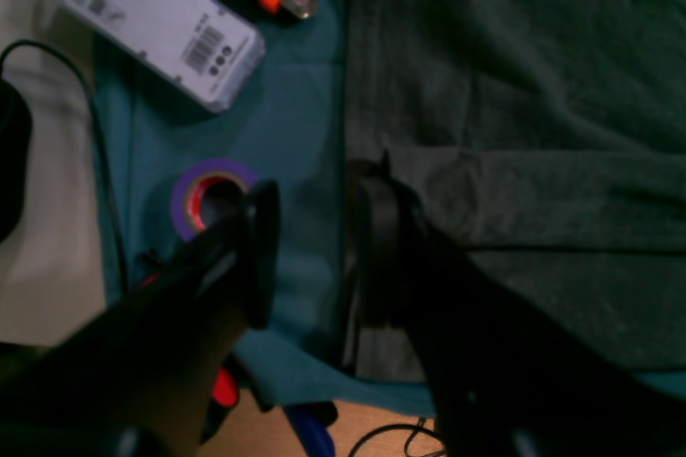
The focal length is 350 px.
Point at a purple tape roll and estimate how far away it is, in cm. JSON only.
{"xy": [218, 170], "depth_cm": 18.4}
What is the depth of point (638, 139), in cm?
17.6
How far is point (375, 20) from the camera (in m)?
0.187
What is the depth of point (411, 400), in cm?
18.5
